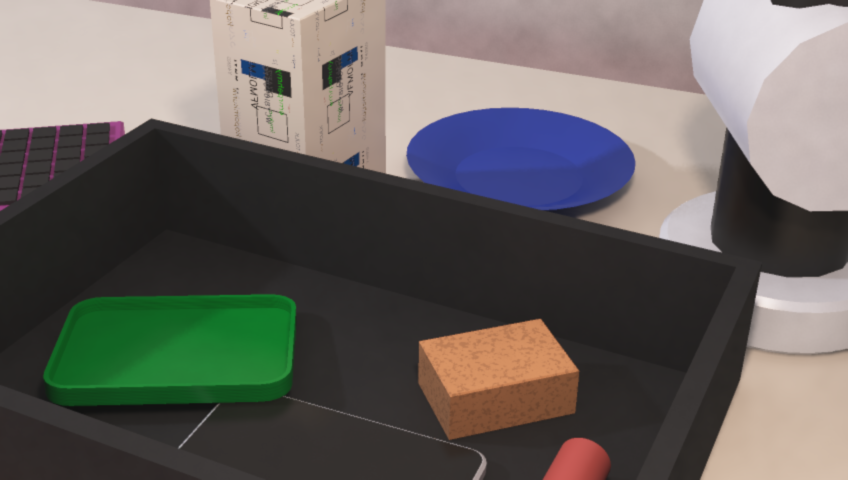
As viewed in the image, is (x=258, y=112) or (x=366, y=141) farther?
(x=366, y=141)

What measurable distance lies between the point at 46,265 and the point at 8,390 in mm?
172

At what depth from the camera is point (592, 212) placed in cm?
79.7

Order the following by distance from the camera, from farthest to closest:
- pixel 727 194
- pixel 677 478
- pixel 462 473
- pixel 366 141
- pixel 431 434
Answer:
pixel 366 141, pixel 727 194, pixel 431 434, pixel 462 473, pixel 677 478

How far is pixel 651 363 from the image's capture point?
64.1cm

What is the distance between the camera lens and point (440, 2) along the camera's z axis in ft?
3.592

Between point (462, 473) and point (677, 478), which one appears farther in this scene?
point (462, 473)

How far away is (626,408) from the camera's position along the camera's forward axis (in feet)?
1.994

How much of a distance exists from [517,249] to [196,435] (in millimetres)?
200

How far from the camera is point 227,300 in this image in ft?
2.201

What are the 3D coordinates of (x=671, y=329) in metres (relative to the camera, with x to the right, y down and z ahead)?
(0.132, 0.048, 0.626)

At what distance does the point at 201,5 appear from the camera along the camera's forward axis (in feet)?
3.906

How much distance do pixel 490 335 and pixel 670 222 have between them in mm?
166

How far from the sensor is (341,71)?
27.73 inches

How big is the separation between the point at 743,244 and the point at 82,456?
38.3 centimetres

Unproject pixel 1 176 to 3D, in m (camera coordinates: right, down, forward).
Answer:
(-0.285, -0.043, 0.791)

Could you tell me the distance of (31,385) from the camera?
61.7 cm
